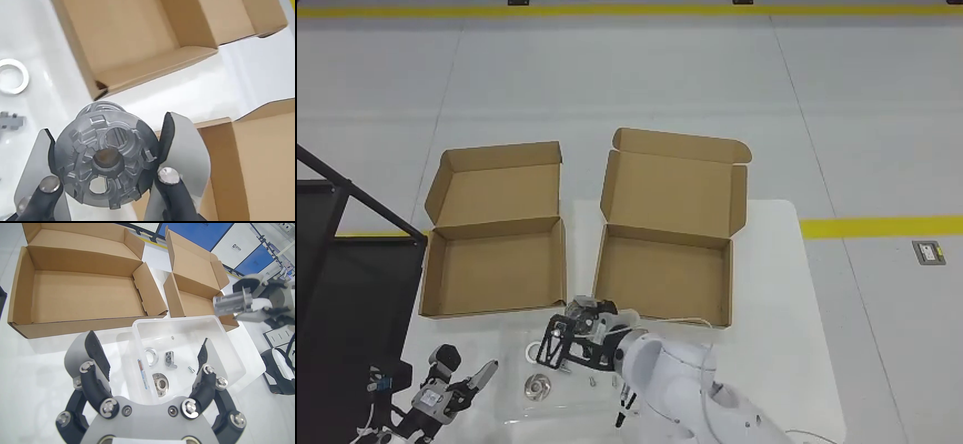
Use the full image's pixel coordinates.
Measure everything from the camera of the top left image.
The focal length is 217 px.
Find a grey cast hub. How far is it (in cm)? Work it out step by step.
Position in the image: (103, 163)
Opposite edges: (72, 196), (141, 120)
Size in pixels = √((141 - 72)² + (196 - 120)²) = 103 px
Actual size ≈ 5.4 cm
Distance from the camera = focal length × actual size / size in pixels = 217 × 5.4 / 103 = 11.4 cm
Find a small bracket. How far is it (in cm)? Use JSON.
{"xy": [7, 126], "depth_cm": 29.2}
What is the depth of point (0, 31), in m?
0.303
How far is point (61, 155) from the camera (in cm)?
11.1
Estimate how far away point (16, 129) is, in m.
0.294
